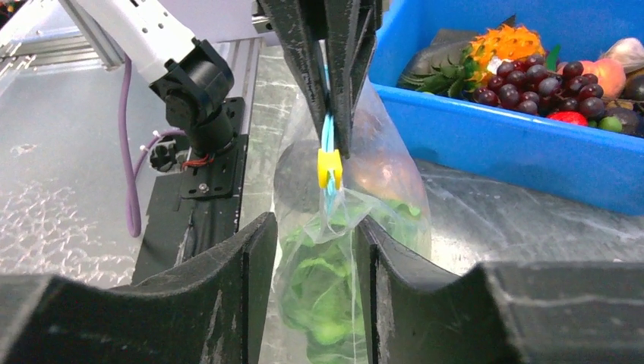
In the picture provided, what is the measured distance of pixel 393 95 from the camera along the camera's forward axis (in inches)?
13.61

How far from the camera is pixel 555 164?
346 millimetres

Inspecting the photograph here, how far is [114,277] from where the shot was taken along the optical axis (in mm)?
379

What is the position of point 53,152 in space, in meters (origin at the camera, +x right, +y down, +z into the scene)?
(-0.435, -0.044, 0.517)

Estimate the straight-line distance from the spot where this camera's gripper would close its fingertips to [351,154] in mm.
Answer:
47

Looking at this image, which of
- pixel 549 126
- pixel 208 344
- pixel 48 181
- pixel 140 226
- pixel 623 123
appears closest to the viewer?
pixel 208 344

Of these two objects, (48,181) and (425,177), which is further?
(48,181)

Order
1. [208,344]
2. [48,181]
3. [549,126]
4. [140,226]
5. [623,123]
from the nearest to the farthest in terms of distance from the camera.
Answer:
[208,344]
[549,126]
[623,123]
[140,226]
[48,181]

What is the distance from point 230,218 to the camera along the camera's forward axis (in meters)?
0.417

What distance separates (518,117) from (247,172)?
33.5cm

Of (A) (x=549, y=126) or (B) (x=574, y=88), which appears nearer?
(A) (x=549, y=126)

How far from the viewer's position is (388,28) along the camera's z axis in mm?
432

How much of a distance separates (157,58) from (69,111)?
356 mm

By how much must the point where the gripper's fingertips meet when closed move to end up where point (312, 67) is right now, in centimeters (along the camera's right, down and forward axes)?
(-0.1, -7.0, 0.0)

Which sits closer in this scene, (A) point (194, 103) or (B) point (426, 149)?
(A) point (194, 103)

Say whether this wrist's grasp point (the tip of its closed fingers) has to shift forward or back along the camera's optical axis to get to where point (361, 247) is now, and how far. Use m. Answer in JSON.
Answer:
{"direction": "back", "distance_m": 0.019}

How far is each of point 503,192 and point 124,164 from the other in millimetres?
526

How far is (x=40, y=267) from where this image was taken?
396 millimetres

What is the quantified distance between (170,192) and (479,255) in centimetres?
39.7

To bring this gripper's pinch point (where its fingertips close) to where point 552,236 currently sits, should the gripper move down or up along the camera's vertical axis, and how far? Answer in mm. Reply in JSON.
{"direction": "down", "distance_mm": 44}

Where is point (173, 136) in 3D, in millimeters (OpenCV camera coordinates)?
(-241, -69, 513)

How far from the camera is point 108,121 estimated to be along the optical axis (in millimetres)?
551

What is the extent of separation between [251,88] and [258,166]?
18.3 cm

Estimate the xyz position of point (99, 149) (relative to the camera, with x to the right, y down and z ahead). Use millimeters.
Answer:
(-357, -48, 511)

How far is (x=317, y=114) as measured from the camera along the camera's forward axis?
0.157 metres

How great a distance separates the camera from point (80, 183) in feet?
1.550

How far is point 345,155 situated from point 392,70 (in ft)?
1.151
